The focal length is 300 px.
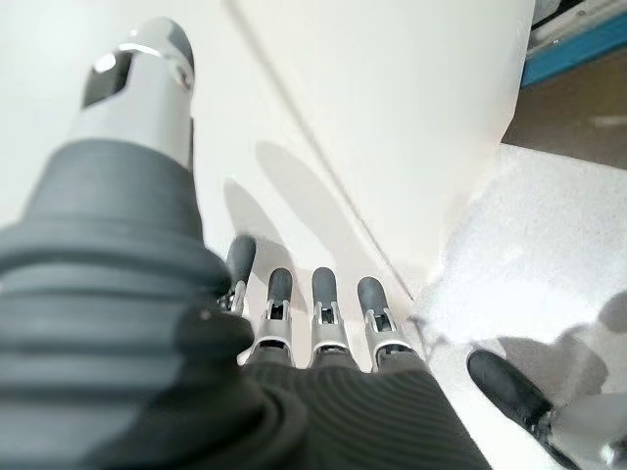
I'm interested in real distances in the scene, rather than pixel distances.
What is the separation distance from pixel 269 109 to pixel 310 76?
0.031 metres

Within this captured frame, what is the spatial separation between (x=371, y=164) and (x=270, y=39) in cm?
13.8

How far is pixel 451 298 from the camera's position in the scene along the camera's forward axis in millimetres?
553

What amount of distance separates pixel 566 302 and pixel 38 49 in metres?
0.678

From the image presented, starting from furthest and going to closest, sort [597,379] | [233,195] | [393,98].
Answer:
[597,379], [393,98], [233,195]

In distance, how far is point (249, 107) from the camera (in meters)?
0.140

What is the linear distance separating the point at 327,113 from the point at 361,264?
172 millimetres

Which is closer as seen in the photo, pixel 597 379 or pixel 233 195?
pixel 233 195

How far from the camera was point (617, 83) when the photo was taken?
1.936 ft

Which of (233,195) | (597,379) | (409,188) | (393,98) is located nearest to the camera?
(233,195)

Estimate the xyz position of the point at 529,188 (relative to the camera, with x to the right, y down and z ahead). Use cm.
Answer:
(44.0, -4.9, 57.7)

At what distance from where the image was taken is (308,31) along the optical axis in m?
0.148

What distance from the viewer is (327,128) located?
0.188 metres

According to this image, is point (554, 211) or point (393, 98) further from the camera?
point (554, 211)

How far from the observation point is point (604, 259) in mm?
499

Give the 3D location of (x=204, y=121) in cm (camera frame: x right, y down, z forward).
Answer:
(-3.6, -3.9, 12.7)

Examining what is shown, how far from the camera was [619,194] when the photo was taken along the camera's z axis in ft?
1.725

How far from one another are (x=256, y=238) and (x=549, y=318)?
0.559 m

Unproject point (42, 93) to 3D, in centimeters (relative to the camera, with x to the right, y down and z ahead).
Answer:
(-6.9, -3.3, 8.6)

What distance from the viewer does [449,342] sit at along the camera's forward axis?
0.529 m

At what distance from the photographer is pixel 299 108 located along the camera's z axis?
0.163 meters

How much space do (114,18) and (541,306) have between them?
2.133ft

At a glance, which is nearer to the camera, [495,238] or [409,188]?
[409,188]
